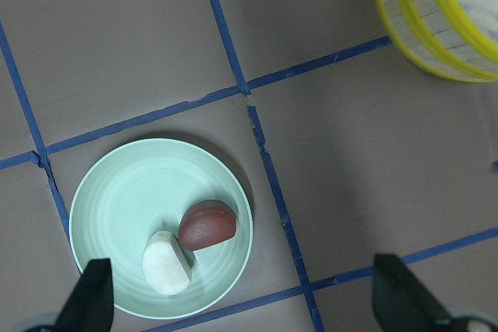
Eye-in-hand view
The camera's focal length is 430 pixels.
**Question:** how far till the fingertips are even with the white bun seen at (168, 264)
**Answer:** Something like 27.8cm.

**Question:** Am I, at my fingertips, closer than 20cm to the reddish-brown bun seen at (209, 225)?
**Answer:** No

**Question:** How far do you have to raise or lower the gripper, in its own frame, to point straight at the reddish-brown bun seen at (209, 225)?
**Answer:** The gripper should go 9.0cm down.

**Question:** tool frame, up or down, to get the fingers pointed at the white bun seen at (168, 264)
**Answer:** Move the gripper down.

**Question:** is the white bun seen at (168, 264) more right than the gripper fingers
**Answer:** No

